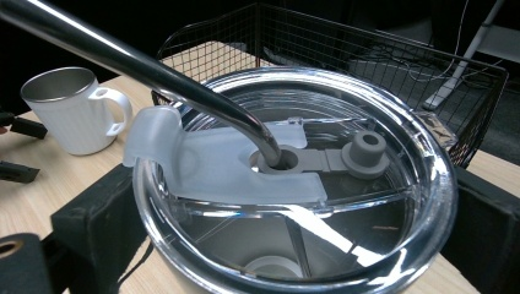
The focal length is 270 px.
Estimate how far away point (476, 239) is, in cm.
6.7
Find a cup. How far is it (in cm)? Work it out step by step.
Pixel: (75, 108)
Edges: (49, 132), (97, 83)
Span in pixels = sqrt((97 - 49)^2 + (132 - 83)^2) = 69 px
True span: about 9.2 cm
Depth = focal length * true span / span in pixels = 270 * 9.2 / 69 = 36.0 cm
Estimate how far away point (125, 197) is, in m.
0.067
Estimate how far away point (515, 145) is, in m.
1.335
